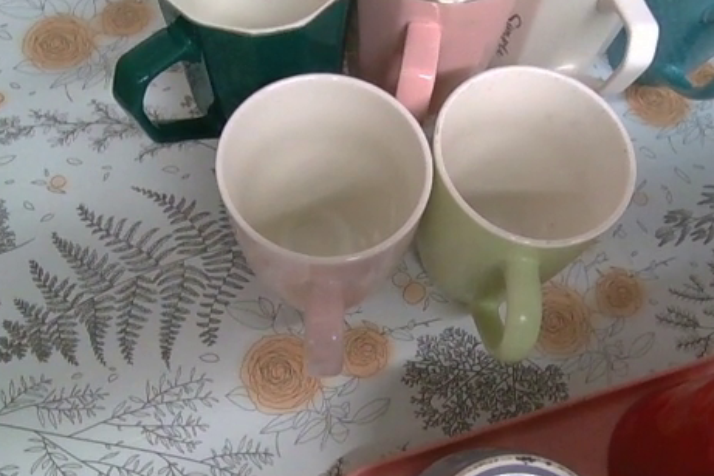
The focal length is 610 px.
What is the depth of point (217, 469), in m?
0.282
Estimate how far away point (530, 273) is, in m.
0.229
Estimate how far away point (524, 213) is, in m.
0.317
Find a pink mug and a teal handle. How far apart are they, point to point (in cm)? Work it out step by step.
Pink mug: at (429, 36), depth ≈ 25.4 cm
Teal handle: at (171, 45), depth ≈ 23.9 cm
Difference across the image ≈ 10.4 cm
Depth difference = 25.4 - 23.9 = 1.5 cm
Distance = sqrt(difference across the image^2 + depth difference^2) = sqrt(10.4^2 + 1.5^2) = 10.5 cm
